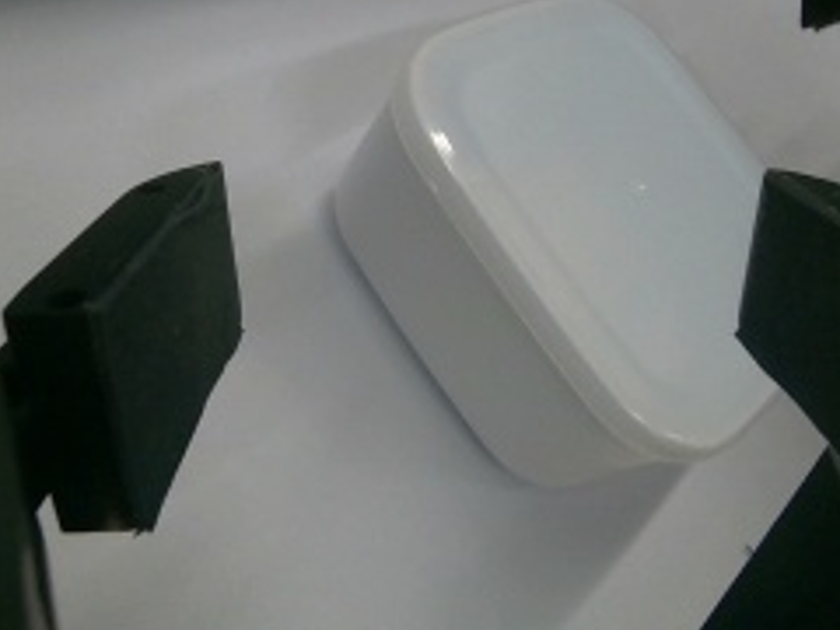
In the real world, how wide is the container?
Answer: 11.8 cm
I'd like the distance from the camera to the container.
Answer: 18.4 cm
